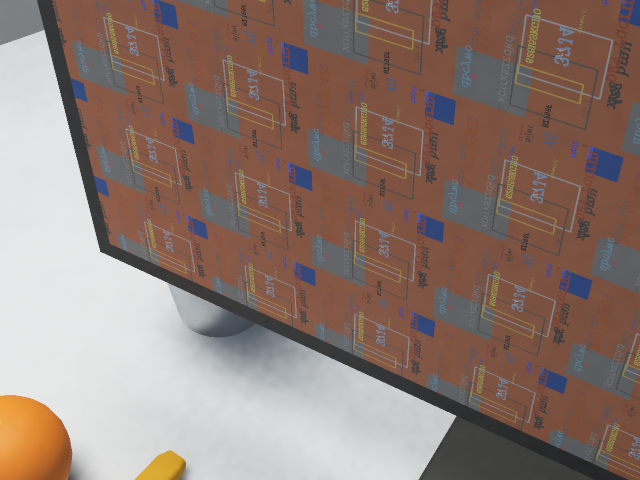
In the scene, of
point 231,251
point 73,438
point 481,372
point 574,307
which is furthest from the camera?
point 73,438

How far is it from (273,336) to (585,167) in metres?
0.299

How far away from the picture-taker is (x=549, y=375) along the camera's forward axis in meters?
0.399

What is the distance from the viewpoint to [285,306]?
465 mm

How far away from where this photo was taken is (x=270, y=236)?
1.432 feet

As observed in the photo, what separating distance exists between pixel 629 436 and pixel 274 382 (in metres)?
0.224

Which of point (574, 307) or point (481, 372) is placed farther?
point (481, 372)

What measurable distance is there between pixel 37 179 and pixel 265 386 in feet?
0.757

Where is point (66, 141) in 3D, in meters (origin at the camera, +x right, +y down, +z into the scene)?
(-0.174, -0.068, 0.713)

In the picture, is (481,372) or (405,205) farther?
(481,372)

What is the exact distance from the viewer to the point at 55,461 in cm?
49.2

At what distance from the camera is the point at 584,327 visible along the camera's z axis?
1.218 ft

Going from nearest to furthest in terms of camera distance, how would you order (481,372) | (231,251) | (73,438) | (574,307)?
(574,307), (481,372), (231,251), (73,438)

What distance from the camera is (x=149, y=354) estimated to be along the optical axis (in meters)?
0.585

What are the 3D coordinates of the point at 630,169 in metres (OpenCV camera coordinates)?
(0.094, -0.021, 0.316)

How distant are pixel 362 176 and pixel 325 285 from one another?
0.072m

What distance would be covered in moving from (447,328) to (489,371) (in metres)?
0.025

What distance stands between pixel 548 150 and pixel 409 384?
15.9 cm

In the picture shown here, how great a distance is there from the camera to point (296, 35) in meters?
0.353

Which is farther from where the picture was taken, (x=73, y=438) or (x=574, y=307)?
(x=73, y=438)

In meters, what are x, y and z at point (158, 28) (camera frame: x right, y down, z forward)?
(-0.060, -0.079, 0.388)

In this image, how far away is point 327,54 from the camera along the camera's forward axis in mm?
351

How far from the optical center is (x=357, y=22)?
0.335 m
